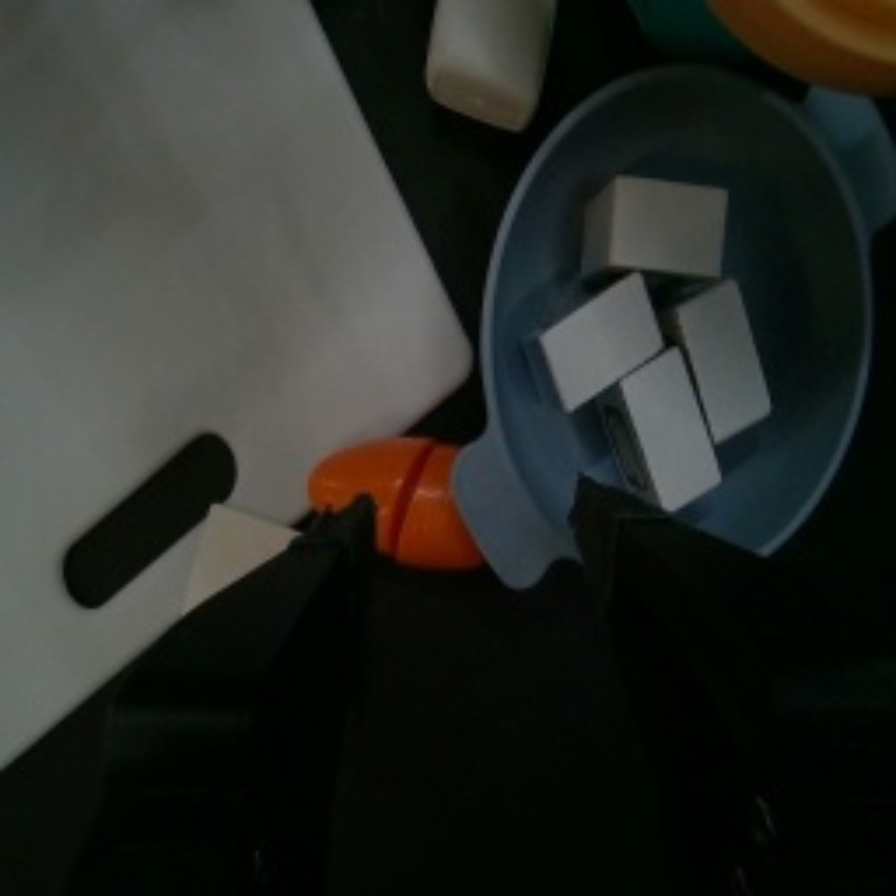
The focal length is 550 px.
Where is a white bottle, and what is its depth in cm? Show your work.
Location: (488, 61)
Edge pixels: (432, 47), (542, 67)
Span in pixels = sqrt((542 - 432)^2 + (67 - 47)^2) = 112 px
Real span: about 3.5 cm
Distance = focal length * real span / span in pixels = 550 * 3.5 / 112 = 17.2 cm
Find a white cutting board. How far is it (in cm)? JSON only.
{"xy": [204, 229], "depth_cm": 20.2}
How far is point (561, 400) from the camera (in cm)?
16.6
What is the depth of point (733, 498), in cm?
18.1
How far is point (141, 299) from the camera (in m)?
0.20
